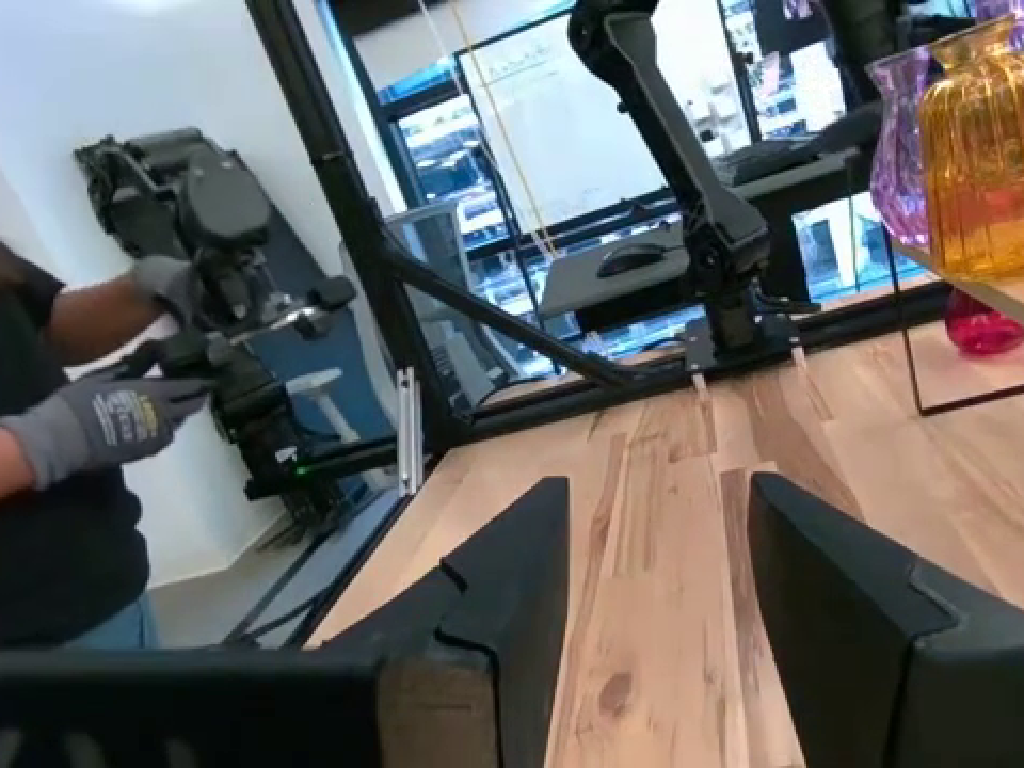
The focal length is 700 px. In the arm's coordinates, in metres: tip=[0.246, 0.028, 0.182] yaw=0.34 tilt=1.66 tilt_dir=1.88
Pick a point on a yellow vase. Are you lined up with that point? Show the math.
Yellow vase: at (1005, 222)
Spot straight below the gripper: below the image
Offset right in the image ≈ 0.173 m
Offset up in the image ≈ 0.209 m
Image right, in the arm's axes = (cos(yaw), sin(yaw)) = (cos(0.34), sin(0.34)) = (0.943, 0.333)
Image up, in the arm's axes = (-sin(yaw), cos(yaw)) = (-0.333, 0.943)
Move = offset right × image right + offset up × image up = 0.173 × (0.943, 0.333) + 0.209 × (-0.333, 0.943) = (0.094, 0.255) m
Goal = tip + move = (0.246, 0.028) + (0.094, 0.255) = (0.340, 0.283) m
Distance to move = √(0.094² + 0.255²) = 0.272 m
Lined up (within 0.02 m)? 0.272 ≥ 0.02, so no
